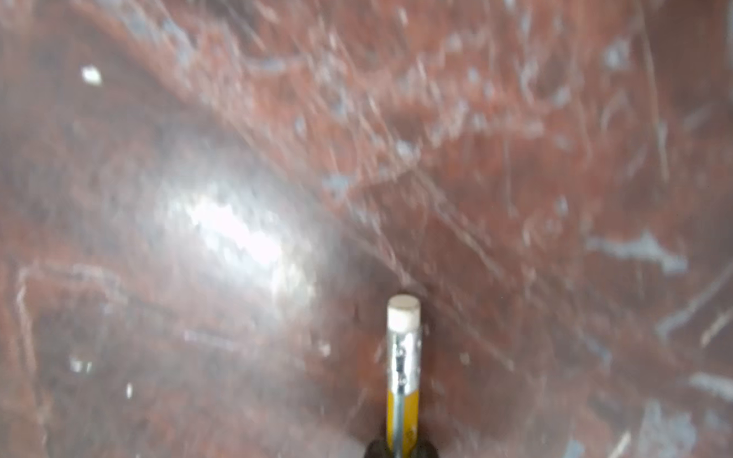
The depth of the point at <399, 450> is 9.1 centimeters.
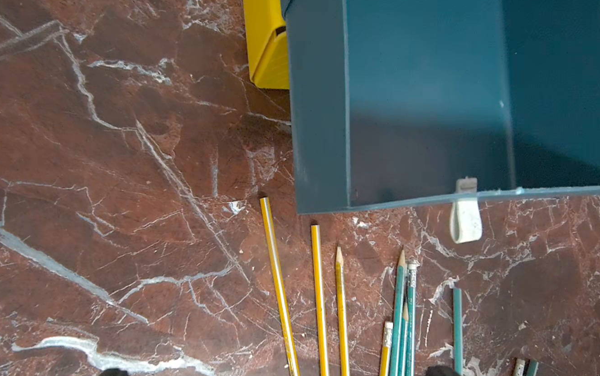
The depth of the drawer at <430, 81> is 22.4 centimeters.
